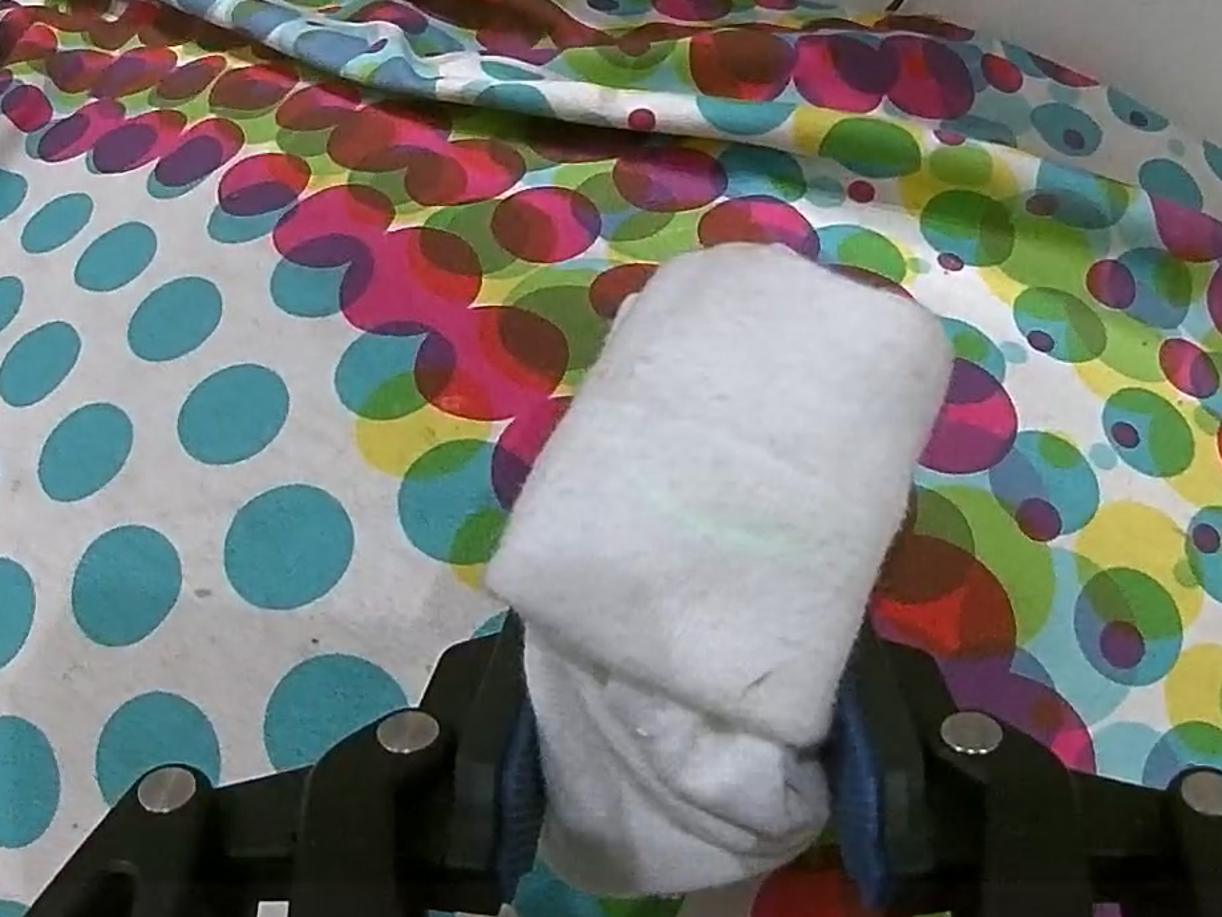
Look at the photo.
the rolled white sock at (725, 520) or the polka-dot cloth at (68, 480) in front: rolled white sock
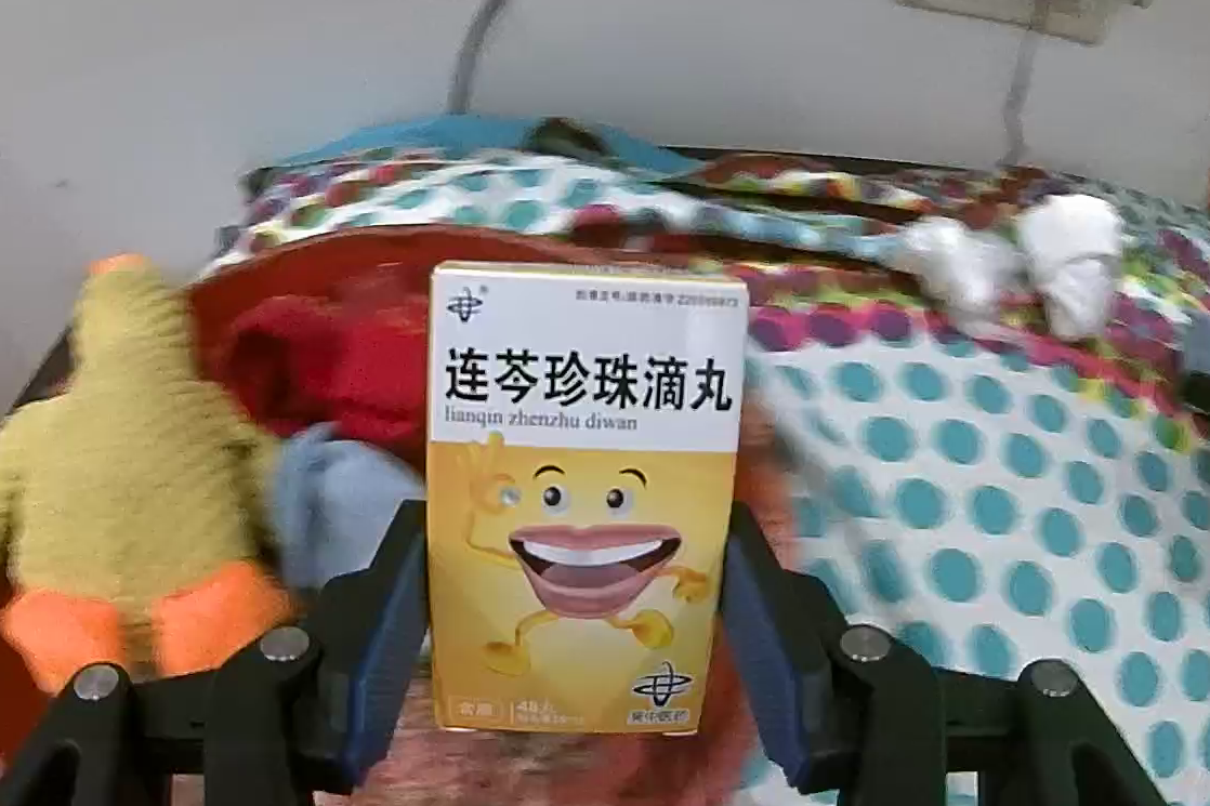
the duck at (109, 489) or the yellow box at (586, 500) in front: yellow box
